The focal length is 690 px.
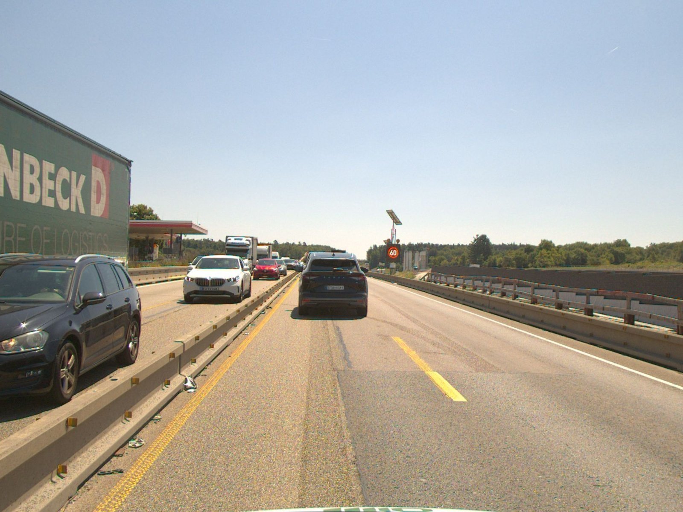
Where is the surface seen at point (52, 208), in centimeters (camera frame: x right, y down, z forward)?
(-573, -90, 1365)

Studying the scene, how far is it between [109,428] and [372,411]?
104 inches

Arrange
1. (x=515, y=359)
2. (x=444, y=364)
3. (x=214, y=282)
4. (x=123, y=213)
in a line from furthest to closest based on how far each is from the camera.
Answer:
(x=214, y=282) → (x=123, y=213) → (x=515, y=359) → (x=444, y=364)

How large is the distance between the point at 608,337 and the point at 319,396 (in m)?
7.98

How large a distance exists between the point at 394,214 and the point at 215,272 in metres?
44.6

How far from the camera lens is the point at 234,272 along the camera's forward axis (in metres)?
23.3

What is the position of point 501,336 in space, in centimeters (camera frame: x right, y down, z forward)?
(328, 156, 1415)

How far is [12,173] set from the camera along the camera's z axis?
11.8 m

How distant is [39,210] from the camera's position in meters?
13.0

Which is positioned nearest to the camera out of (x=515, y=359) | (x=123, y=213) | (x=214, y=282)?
(x=515, y=359)

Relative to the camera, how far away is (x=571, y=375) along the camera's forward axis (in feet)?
30.6

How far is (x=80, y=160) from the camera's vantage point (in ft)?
49.8

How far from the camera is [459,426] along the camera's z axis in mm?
6355

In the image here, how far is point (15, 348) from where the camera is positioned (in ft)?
22.7

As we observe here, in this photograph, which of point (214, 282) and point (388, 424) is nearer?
point (388, 424)

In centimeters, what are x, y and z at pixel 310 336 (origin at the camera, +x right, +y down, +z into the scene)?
(-60, 148, 1329)

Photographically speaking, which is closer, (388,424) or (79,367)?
(388,424)

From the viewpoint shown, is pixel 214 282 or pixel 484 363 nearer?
pixel 484 363

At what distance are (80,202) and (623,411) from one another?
1218cm

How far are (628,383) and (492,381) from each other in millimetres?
1797

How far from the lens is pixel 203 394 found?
769 centimetres

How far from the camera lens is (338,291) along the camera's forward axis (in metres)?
16.9

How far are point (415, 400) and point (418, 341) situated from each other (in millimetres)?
5261
